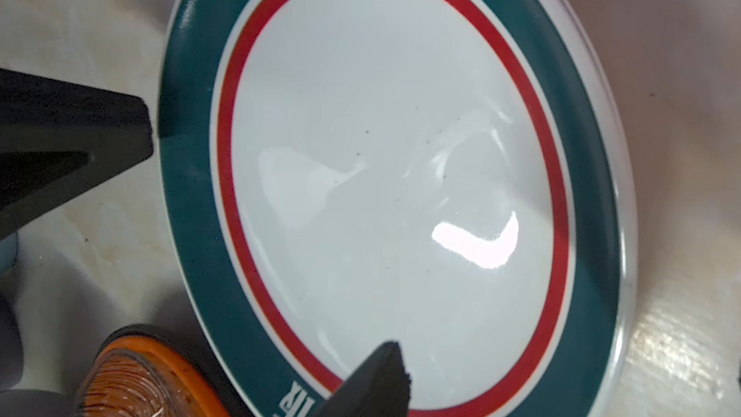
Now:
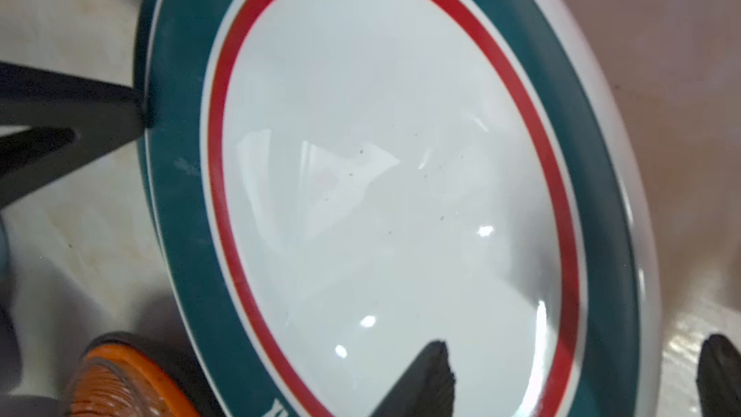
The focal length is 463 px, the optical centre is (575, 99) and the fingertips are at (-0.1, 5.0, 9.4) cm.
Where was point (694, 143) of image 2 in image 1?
[720, 146]
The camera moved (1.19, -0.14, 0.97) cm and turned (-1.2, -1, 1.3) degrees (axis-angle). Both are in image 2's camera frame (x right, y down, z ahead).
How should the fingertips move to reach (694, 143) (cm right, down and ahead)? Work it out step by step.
In image 1: (720, 146)
Lens distortion: small
Without the rotation = (720, 146) rotated by (1.2, 1, -1.3) degrees = (730, 133)
Parallax in x = 730 - 694 = 36 px
Pixels from centre = 730 - 575 = 155 px
Depth = (focal length * move right - pixels from centre * move ahead) / parallax = (463 * 1.19 - 155 * 0.97) / 36 = (550.97 - 150.35) / 36 = 400.62 / 36 = 11.1 cm
Right of the camera = (x - centre x) * depth / focal length = (694 - 575) * 11.1 / 463 = 2.9 cm
Down from the camera = (y - centre y) * depth / focal length = (143 - 99) * 11.1 / 463 = 1.1 cm
From the fingertips = (right, down, depth) - fingertips = (2.9, 1.1, 11.1) - (-0.1, 5.0, 9.4) = (3.0, -3.9, 1.7) cm
Would closing now pinch that exact spot? no
